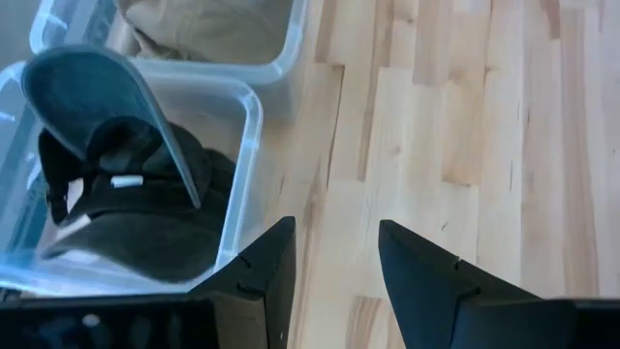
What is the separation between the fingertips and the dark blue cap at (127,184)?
11.3 inches.
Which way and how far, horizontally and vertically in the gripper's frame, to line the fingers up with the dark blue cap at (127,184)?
Left 7.8 inches, then down 2.3 inches.
